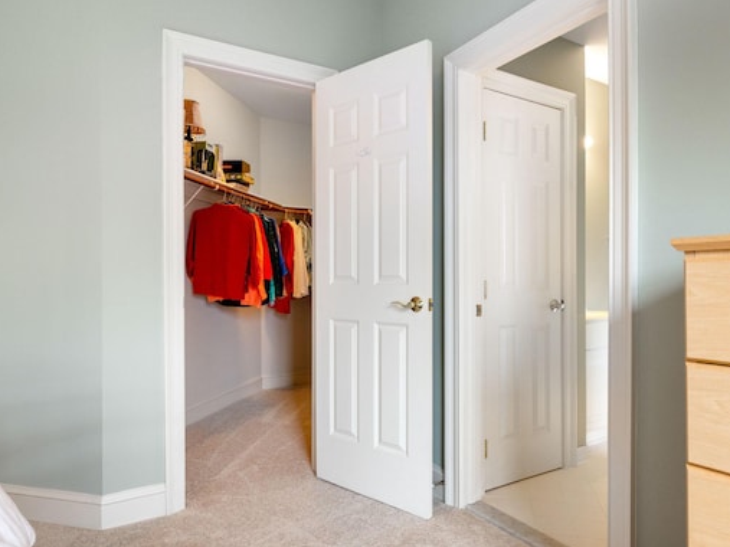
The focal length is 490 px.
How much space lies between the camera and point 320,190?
2.65 metres

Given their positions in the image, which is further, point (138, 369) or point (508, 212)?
point (508, 212)

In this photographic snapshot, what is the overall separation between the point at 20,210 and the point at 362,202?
154cm

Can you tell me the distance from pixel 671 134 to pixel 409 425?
152cm

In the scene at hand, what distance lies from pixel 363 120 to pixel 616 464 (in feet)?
5.98

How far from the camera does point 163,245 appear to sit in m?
2.26

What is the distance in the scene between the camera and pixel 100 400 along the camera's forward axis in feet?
7.00

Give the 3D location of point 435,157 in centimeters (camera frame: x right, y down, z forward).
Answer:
(36, -60, 254)

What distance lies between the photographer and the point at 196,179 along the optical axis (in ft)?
10.3

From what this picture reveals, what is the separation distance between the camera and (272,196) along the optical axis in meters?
5.09

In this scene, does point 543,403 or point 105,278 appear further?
point 543,403

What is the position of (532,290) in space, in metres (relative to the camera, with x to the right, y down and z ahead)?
(0.93, 0.09, 2.73)

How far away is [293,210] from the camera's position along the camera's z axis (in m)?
4.90

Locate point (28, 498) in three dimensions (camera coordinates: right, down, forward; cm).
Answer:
(-150, 100, 214)

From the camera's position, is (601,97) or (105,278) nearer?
(105,278)

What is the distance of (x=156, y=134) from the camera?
225cm

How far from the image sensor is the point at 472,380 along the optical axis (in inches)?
93.1

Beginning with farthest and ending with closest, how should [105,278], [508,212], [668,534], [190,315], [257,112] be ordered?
[257,112], [190,315], [508,212], [105,278], [668,534]

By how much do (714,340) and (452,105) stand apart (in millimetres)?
1722

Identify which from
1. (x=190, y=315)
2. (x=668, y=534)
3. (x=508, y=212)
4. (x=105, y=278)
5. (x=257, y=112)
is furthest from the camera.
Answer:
(x=257, y=112)

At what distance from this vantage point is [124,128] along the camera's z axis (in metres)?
2.18

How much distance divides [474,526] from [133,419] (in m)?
1.60

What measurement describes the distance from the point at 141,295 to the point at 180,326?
23 centimetres
